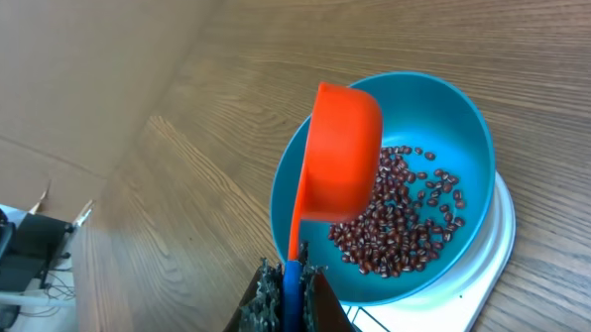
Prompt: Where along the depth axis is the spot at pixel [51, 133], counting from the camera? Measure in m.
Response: It's about 0.79 m away.

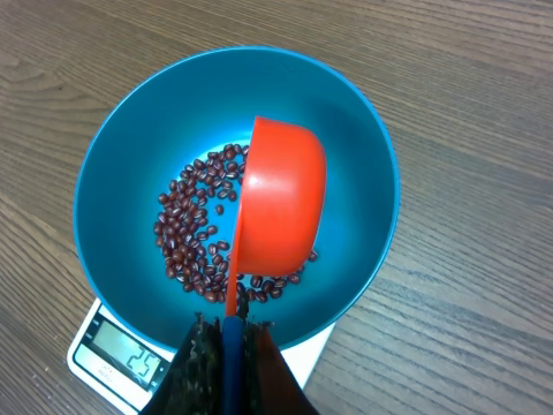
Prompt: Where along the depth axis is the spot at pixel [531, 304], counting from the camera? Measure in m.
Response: It's about 0.26 m away.

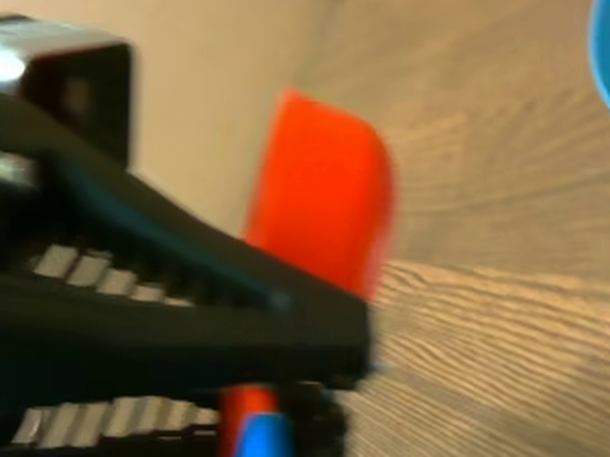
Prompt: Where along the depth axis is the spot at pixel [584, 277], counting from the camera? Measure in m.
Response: It's about 0.31 m away.

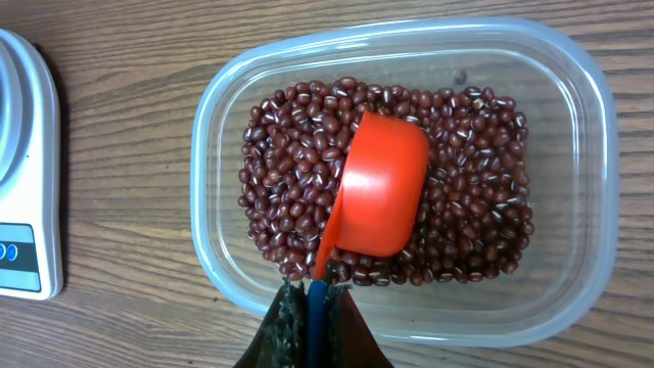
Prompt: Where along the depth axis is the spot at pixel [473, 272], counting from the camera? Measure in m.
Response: It's about 0.14 m away.

